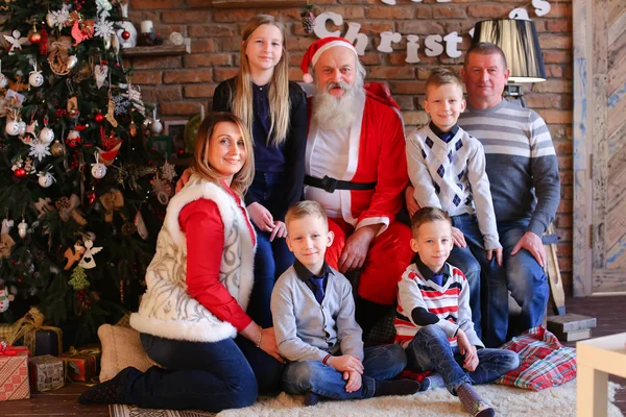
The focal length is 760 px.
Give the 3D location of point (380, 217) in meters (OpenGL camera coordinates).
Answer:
(0.30, -0.04, -3.39)

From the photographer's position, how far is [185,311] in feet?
9.18

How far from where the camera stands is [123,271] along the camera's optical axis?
11.8 ft

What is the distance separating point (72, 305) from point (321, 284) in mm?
1349

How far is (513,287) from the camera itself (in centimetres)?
342

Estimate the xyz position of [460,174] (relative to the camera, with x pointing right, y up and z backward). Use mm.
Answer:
(671, 154, -3441)

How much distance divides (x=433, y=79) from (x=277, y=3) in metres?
1.41

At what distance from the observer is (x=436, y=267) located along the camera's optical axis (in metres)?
3.03

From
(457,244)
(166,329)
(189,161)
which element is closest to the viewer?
(166,329)

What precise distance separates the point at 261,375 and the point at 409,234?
37.6 inches

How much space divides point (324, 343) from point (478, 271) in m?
0.83

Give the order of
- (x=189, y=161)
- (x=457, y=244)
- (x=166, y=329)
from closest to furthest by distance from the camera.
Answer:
1. (x=166, y=329)
2. (x=457, y=244)
3. (x=189, y=161)

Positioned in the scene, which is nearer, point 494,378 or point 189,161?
point 494,378

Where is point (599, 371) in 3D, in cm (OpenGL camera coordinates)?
(72, -41, -189)

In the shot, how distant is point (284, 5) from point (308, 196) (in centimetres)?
143

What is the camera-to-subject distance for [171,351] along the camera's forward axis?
2797 mm

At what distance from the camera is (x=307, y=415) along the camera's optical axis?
8.75ft

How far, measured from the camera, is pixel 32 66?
357cm

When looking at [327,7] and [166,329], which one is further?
[327,7]

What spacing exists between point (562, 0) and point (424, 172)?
1.91 meters

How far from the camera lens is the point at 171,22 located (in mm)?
4445

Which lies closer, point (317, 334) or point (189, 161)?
point (317, 334)

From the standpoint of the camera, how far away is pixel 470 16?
4531 mm
